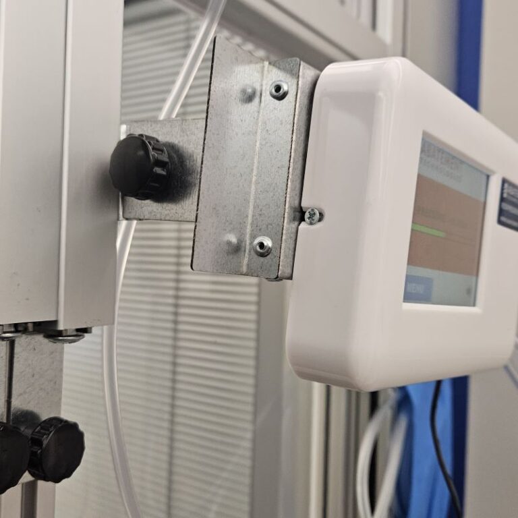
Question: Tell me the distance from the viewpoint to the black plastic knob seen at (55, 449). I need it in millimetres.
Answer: 357 millimetres.

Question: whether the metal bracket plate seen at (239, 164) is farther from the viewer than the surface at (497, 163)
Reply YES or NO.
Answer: NO.

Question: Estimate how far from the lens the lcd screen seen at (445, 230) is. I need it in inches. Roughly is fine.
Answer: 16 inches.

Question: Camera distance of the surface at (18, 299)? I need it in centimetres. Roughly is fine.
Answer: 34 centimetres.

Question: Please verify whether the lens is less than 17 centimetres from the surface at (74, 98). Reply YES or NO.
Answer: NO.

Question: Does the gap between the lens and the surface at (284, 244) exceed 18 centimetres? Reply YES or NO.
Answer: YES.

